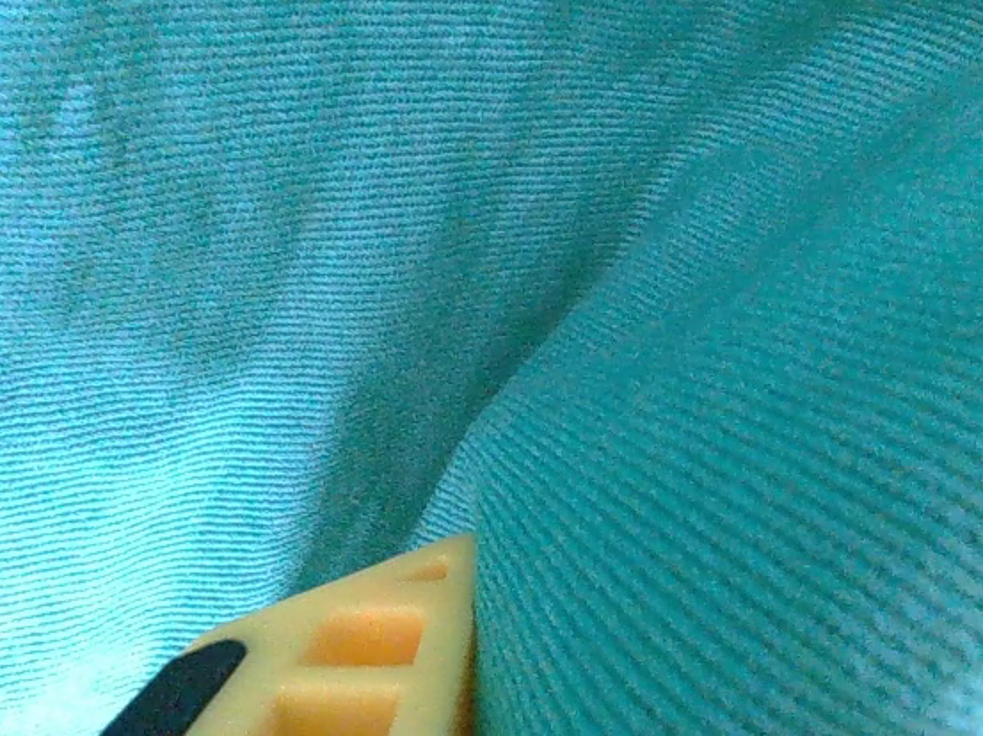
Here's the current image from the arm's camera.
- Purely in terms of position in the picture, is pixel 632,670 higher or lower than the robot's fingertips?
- In the picture, pixel 632,670 appears lower than the robot's fingertips.
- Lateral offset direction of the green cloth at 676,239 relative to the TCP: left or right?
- It's right for the green cloth at 676,239.
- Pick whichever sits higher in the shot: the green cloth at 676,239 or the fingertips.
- In the shot, the green cloth at 676,239 appears higher than the fingertips.
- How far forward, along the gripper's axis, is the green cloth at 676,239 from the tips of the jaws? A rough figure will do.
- 3 centimeters.
